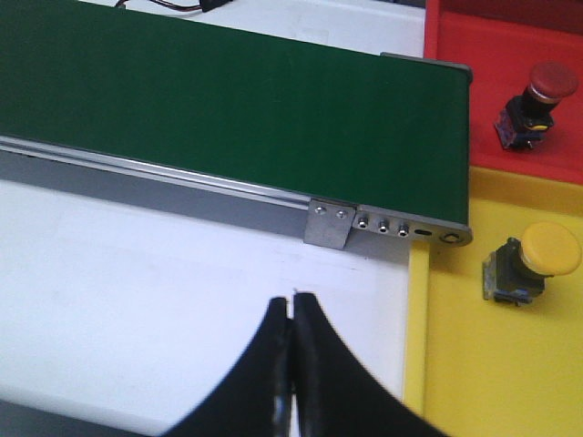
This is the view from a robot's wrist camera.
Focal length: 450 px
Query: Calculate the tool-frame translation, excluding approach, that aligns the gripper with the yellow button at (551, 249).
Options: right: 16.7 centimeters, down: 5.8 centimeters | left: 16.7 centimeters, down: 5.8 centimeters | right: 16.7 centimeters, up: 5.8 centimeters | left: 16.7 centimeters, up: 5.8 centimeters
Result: right: 16.7 centimeters, down: 5.8 centimeters
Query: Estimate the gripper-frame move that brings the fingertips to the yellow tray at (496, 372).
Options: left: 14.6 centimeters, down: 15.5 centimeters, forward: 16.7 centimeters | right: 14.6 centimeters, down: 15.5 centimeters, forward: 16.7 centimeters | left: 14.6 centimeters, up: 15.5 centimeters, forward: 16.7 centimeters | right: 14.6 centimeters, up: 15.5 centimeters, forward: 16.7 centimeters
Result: right: 14.6 centimeters, down: 15.5 centimeters, forward: 16.7 centimeters
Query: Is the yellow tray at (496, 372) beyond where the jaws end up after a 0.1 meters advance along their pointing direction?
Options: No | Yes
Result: Yes
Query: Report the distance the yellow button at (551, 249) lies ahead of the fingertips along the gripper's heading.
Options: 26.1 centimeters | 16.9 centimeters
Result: 16.9 centimeters
